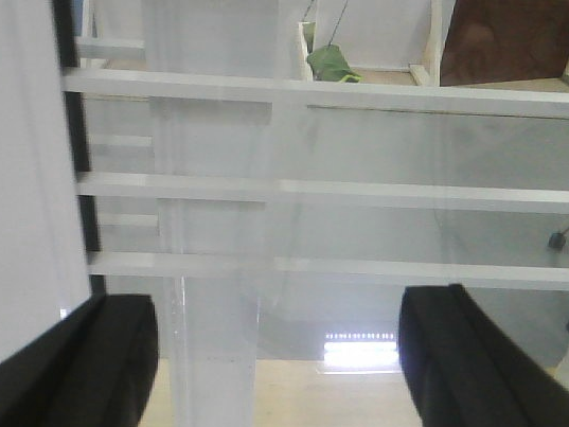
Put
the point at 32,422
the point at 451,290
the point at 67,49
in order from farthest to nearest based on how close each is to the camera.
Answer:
the point at 67,49 → the point at 451,290 → the point at 32,422

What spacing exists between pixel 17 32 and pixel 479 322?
0.917ft

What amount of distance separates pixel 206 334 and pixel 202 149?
19.0 cm

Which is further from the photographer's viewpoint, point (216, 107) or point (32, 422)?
point (216, 107)

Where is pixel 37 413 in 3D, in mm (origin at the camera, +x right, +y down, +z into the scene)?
(-38, 30, 82)

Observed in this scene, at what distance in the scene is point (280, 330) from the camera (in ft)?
1.376

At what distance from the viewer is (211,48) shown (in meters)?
0.314

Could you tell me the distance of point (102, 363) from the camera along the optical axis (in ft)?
0.312

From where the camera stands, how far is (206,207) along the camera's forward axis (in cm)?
33.4

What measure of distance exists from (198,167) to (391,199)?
126 mm

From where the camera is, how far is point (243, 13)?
0.316 m

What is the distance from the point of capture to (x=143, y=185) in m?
0.346

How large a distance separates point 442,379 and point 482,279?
0.299 m

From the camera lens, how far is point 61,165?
0.329m

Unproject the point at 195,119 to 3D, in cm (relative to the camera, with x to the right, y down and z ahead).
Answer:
(-5.8, -6.2, 34.0)

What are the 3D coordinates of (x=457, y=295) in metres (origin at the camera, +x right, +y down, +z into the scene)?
(0.037, 0.018, 0.115)

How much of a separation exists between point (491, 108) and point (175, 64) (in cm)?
20.1

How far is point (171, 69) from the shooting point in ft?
1.055

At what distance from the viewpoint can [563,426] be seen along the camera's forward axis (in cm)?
7.8

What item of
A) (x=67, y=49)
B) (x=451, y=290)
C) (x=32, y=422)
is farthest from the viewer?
(x=67, y=49)

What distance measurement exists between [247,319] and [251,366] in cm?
6.5

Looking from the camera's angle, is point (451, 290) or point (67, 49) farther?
point (67, 49)

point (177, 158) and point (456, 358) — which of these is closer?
point (456, 358)
